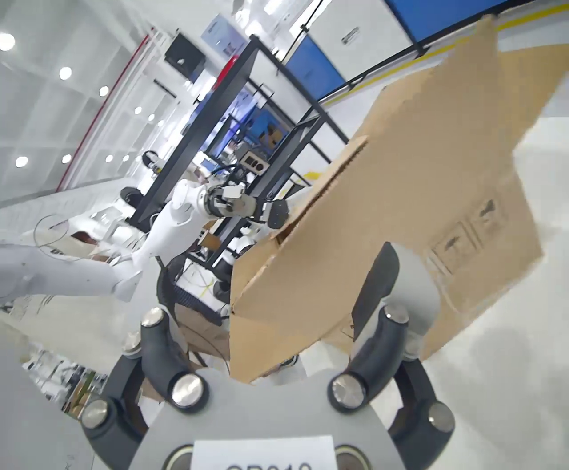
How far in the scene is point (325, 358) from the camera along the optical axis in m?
0.399

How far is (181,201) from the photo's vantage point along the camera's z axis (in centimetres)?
47.8

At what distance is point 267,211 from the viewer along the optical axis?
427 millimetres

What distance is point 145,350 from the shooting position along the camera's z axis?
0.069 metres

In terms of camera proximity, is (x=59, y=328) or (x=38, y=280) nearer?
(x=38, y=280)

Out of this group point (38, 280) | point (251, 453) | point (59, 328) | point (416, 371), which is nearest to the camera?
point (251, 453)

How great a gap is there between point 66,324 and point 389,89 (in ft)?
3.454

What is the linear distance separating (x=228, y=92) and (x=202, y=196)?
0.532 meters

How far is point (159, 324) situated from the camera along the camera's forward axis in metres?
0.074

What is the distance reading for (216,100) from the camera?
0.693 meters

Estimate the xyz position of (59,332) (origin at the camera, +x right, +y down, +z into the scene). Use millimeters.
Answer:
(-676, 300, 630)

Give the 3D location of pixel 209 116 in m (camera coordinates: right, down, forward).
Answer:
(-0.241, -0.410, 0.740)

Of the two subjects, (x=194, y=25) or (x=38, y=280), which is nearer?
(x=38, y=280)

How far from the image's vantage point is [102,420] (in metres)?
0.060

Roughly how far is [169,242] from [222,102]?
0.552 meters

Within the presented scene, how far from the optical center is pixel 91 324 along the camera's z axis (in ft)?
2.181

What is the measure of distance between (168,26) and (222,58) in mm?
918

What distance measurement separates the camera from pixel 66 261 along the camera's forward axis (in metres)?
0.451

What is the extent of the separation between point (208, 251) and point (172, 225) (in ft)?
1.326

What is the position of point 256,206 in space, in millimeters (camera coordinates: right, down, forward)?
(-43, -53, 428)

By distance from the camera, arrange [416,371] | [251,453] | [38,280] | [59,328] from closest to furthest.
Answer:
[251,453] → [416,371] → [38,280] → [59,328]

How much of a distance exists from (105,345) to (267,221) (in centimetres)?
69.3

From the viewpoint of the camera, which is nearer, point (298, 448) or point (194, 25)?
point (298, 448)
